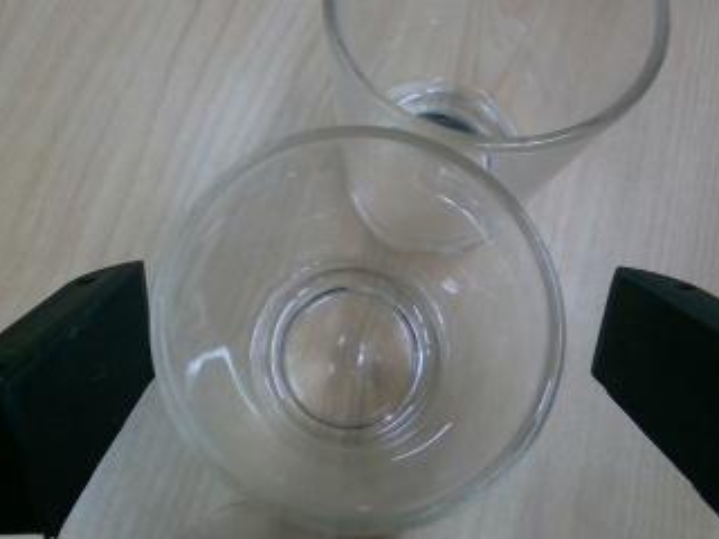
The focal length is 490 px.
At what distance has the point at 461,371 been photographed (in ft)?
0.545

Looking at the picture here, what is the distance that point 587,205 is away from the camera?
0.184 metres

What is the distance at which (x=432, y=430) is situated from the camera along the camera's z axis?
0.161 meters

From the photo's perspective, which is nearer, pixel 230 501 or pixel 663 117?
pixel 230 501

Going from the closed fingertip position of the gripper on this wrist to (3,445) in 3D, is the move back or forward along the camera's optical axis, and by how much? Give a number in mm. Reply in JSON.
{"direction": "back", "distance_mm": 57}

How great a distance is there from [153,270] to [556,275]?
142 millimetres

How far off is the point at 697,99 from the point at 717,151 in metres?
0.022

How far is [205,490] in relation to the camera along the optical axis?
154 mm

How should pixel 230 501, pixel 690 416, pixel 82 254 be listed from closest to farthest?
pixel 690 416
pixel 230 501
pixel 82 254

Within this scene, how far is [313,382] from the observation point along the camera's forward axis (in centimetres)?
16.5

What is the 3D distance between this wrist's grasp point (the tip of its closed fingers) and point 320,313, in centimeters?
6.0

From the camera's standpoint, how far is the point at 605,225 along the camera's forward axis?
7.17 inches

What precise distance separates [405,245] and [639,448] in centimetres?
10.0

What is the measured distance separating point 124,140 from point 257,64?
62mm

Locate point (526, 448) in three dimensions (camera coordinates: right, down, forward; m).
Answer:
(0.053, 0.057, 0.157)

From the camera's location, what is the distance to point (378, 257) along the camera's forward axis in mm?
177

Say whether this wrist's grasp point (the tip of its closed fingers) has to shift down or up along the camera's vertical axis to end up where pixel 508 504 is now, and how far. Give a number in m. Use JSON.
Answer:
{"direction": "down", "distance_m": 0.067}

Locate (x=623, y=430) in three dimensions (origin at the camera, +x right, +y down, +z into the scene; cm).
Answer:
(8.6, 5.3, 16.4)

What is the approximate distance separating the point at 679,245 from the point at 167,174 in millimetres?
190

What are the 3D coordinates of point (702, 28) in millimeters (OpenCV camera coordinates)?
(138, -98, 205)

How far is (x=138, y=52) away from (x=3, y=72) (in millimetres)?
57

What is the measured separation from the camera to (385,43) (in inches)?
7.49

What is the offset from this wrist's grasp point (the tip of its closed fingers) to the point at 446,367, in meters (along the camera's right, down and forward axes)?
(0.027, 0.026, 0.053)

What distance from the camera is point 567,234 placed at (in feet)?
0.593

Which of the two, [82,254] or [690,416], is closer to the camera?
[690,416]

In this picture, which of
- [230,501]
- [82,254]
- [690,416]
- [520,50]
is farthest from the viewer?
[520,50]
